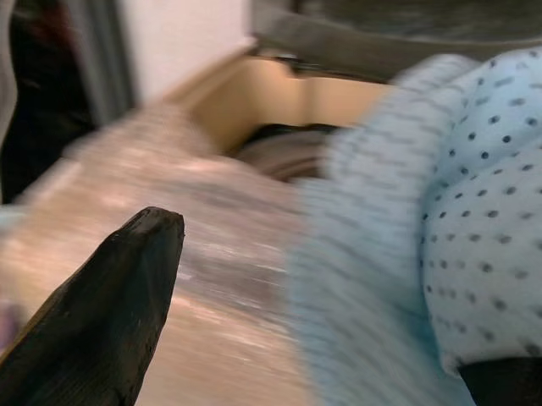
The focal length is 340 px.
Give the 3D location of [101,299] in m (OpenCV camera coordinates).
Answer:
(-0.030, 0.018, 0.061)

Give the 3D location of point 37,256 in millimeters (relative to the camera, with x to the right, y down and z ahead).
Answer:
(-153, 38, 227)

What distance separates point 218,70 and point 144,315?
1.223 feet

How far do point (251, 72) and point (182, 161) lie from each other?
0.808 feet

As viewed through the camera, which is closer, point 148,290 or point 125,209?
point 148,290

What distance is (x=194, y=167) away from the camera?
0.24 metres

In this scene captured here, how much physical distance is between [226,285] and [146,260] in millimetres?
108

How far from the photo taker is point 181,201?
0.701 ft

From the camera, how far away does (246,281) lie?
17.7 centimetres

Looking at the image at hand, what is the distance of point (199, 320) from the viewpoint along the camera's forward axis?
0.581 ft

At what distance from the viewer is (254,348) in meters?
0.17

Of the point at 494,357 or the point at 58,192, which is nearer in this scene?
the point at 494,357

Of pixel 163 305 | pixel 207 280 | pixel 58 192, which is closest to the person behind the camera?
pixel 163 305

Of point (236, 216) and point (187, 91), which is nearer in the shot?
point (236, 216)

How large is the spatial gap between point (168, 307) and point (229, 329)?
3.48 inches

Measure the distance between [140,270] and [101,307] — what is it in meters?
0.01

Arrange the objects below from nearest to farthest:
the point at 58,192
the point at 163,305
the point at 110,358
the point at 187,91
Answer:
the point at 110,358
the point at 163,305
the point at 58,192
the point at 187,91

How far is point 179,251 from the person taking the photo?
3.95 inches

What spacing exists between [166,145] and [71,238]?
93 millimetres

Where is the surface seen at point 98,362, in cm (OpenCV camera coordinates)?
(-3.0, 2.8, 6.0)

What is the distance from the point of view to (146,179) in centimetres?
23.7

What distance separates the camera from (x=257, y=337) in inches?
6.63

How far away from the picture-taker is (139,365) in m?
0.07
